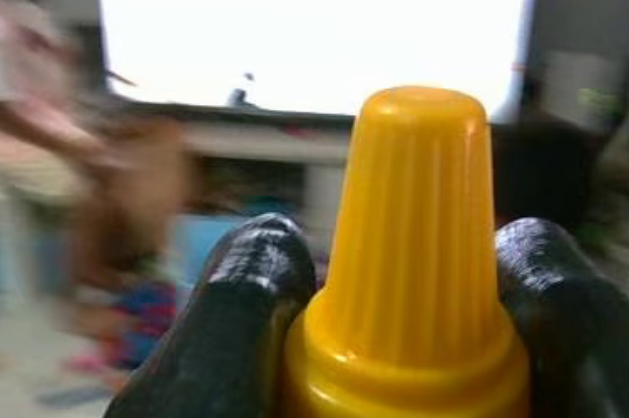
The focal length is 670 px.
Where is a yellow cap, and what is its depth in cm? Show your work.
Location: (409, 368)
Edge pixels: (288, 336), (517, 336)
Apparent span = 517 - 288 = 229 px
Physical span ≈ 2.4 cm
Distance from the camera = focal length × physical span / apparent span = 670 × 2.4 / 229 = 7.0 cm
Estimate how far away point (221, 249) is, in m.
0.108
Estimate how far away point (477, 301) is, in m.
0.066
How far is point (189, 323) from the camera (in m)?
0.075
